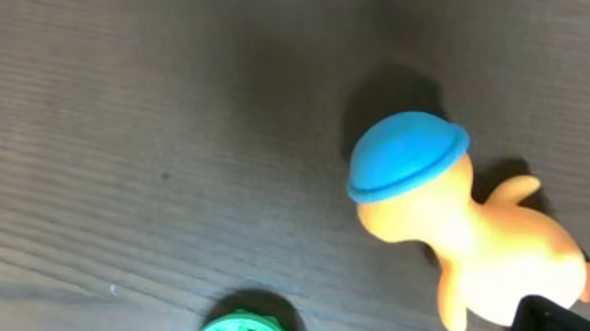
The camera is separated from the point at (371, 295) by 0.26 m.
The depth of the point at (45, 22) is 0.28 m.
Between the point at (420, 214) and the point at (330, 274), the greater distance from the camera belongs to the point at (330, 274).
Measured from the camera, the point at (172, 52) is 0.28 m away.
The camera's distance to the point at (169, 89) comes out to 0.28 m.
